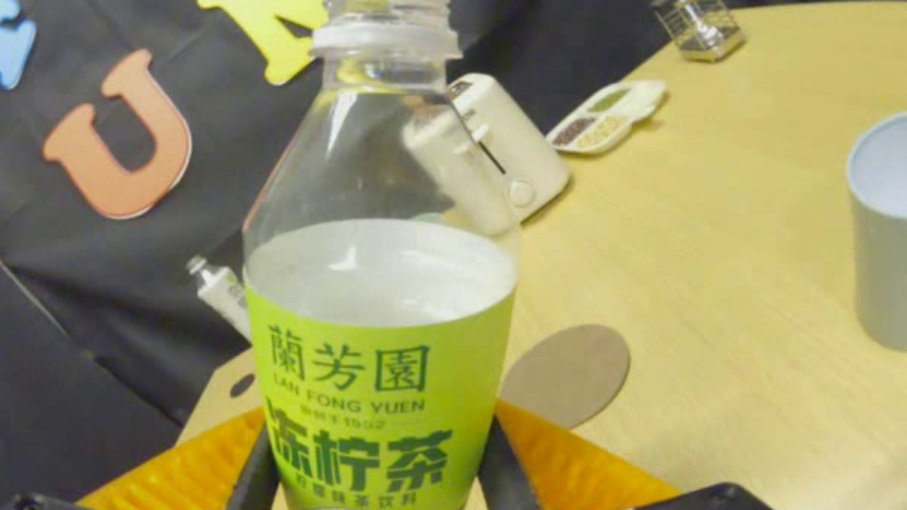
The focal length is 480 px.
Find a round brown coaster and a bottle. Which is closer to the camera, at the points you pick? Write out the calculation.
Round brown coaster: at (565, 379), depth ≈ 28.9 cm
Bottle: at (378, 229), depth ≈ 9.1 cm
Compare the depths: 9.1 < 28.9
Closer to the camera: bottle
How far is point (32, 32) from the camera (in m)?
0.752
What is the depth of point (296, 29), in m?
0.777
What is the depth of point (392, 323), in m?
0.088
